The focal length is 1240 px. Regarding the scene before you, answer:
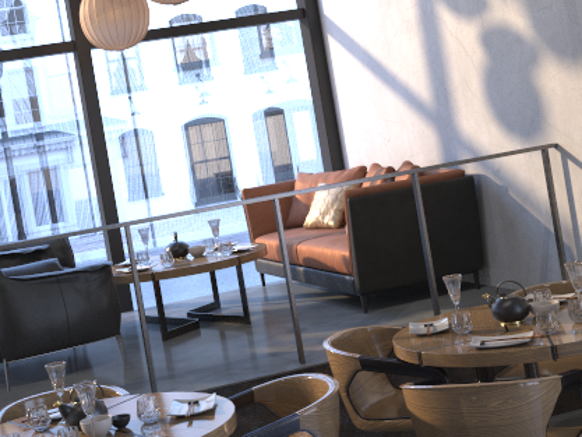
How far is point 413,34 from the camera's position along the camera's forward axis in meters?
8.04

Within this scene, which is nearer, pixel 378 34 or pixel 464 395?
pixel 464 395

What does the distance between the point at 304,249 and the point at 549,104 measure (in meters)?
2.14

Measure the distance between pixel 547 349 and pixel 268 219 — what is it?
4663mm

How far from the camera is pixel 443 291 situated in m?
7.79

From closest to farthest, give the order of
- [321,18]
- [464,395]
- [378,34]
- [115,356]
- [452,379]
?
1. [464,395]
2. [452,379]
3. [115,356]
4. [378,34]
5. [321,18]

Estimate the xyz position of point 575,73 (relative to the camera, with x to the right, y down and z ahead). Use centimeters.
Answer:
(145, -74, 636)

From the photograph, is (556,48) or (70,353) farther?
(70,353)

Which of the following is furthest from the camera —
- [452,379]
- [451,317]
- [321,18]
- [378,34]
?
[321,18]

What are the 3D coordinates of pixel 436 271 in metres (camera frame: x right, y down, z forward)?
(0.87, 0.31, 7.51)

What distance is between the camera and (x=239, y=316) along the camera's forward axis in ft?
25.4

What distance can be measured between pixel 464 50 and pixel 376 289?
152 cm

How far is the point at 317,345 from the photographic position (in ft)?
21.8

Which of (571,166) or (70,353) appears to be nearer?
(571,166)

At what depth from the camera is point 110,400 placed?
5.04m

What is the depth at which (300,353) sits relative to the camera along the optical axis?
6.23 m

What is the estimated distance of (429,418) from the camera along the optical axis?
14.6 feet

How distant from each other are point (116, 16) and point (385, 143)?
2150 mm

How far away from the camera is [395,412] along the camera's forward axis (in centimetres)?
547

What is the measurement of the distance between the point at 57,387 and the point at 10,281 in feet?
7.06

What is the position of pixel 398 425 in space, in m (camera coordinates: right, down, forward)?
(0.45, 0.86, 5.31)

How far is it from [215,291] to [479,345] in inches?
151

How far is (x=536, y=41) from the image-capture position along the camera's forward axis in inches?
262
